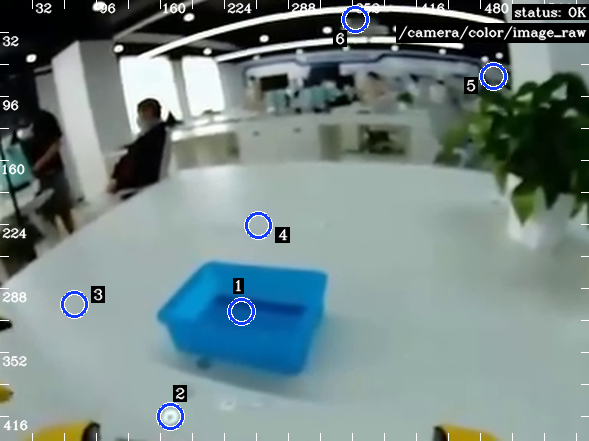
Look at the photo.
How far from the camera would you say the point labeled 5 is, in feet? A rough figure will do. around 13 ft
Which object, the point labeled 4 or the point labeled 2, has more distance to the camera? the point labeled 4
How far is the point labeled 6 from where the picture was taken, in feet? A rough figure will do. around 14 ft
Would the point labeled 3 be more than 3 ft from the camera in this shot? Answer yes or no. no
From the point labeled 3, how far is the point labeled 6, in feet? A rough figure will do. around 18 ft
